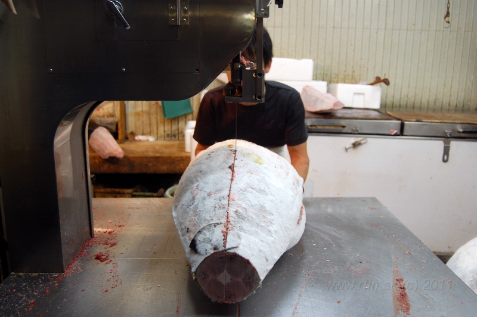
Determine whether the frozen tuna body at (237, 216) is wider than 20 cm. Write 1 for yes and 0 for no.
1
Measure the straight-line distance from the green cloth at (176, 108) to the frozen tuna body at (237, 216). Answer in centimetres.
roughly 204 cm
In this image, which is closer: the man in black t-shirt or the styrofoam box at (308, 83)?
The man in black t-shirt is in front.
How broad is the man in black t-shirt in centimetres?
Maybe 52 cm.
Given the frozen tuna body at (237, 216) and the green cloth, return the one farther from the camera.
The green cloth lies farther out.
